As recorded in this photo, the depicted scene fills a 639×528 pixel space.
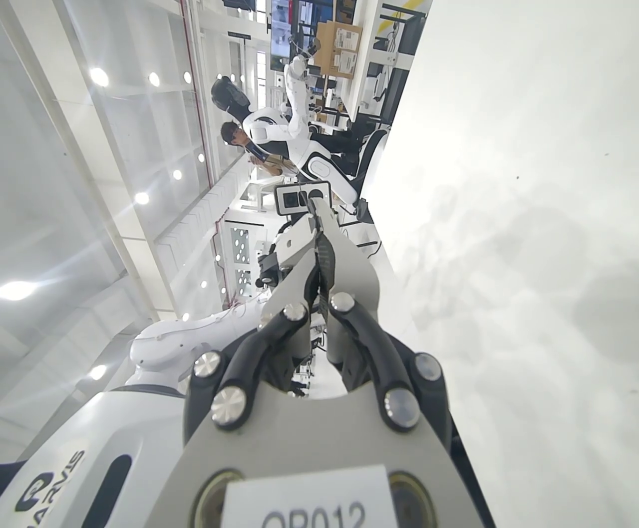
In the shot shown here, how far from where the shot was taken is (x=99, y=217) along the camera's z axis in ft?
11.217

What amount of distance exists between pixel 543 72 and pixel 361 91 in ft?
4.093

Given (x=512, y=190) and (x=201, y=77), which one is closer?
(x=512, y=190)

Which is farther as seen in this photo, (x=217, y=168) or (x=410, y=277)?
(x=217, y=168)

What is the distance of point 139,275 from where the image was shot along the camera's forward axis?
4.144 meters

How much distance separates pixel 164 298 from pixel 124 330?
874 millimetres

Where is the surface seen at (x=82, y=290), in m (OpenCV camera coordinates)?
(-3.624, 0.564, 3.323)

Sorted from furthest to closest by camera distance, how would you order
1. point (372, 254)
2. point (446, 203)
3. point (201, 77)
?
point (201, 77), point (372, 254), point (446, 203)

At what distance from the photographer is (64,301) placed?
3083 millimetres

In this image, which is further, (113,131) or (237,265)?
(237,265)

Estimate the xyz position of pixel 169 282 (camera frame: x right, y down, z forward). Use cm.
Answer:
(-312.4, 60.1, 454.9)

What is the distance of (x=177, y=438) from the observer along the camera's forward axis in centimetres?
33.0

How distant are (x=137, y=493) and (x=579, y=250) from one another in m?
0.517

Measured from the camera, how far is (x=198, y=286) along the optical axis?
562.6 cm

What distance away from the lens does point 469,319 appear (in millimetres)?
205

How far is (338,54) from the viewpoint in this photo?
4.270ft

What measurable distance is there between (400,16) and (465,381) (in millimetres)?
2747

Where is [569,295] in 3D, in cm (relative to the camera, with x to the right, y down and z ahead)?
(14.9, 2.6, 13.5)

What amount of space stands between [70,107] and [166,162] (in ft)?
5.115

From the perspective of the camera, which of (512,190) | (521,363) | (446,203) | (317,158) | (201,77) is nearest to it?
(521,363)

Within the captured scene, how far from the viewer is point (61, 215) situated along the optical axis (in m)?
2.940

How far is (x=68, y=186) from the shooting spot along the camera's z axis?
9.774 ft

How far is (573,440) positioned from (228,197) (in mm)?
6448
